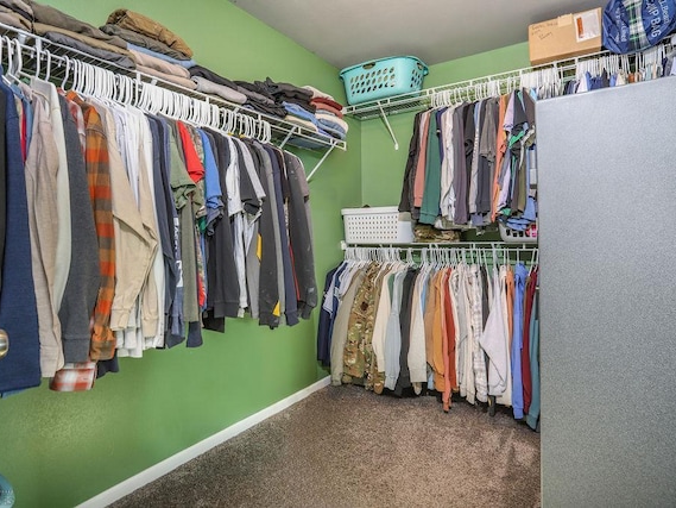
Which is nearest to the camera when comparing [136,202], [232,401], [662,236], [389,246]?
[662,236]

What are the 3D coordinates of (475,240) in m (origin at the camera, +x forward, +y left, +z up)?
(2.89, -0.99, 0.09)

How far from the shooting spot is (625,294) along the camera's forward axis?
86 centimetres

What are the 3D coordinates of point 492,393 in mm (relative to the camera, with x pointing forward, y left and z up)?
(2351, -902, -814)

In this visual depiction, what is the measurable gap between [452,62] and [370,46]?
26.4 inches

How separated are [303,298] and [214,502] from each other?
929 millimetres

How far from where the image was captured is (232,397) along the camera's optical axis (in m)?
2.21

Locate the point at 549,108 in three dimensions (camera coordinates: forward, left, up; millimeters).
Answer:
(946, -494, 340)

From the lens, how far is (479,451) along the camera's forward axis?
6.77 feet

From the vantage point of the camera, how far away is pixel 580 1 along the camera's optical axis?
2.26m

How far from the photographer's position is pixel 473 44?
273 cm

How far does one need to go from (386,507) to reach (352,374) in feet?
3.52

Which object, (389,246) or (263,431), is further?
(389,246)

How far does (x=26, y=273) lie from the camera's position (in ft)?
2.90

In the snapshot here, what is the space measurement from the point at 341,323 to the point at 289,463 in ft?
3.34

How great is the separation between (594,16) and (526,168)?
2.91 feet

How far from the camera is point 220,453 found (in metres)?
2.01

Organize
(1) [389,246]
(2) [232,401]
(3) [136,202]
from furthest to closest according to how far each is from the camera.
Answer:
(1) [389,246], (2) [232,401], (3) [136,202]

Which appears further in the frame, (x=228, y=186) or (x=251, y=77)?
(x=251, y=77)

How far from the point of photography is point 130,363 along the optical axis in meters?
1.69

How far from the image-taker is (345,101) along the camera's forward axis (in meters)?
3.16

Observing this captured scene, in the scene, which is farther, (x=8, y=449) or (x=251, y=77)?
(x=251, y=77)

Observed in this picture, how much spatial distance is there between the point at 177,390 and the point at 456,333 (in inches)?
63.9
